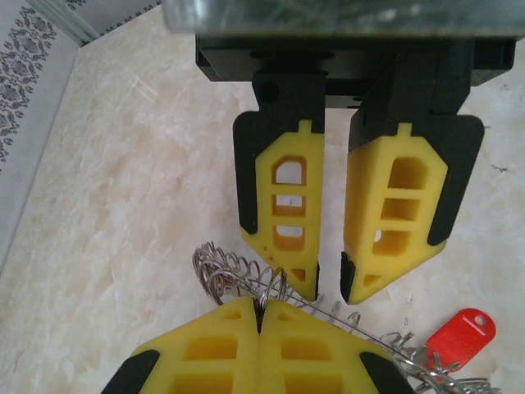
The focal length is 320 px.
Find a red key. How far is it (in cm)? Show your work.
Position in the image: (467, 332)
Opposite edges: (430, 366), (487, 315)
Size in the image = sqrt((487 - 430)^2 + (366 - 315)^2) = 76 px
Actual size: about 4.8 cm
Distance from the camera = focal length * actual size / size in the image = 320 * 4.8 / 76 = 20.2 cm
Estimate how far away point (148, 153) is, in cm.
43.7
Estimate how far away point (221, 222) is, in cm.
33.5
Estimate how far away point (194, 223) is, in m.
0.352
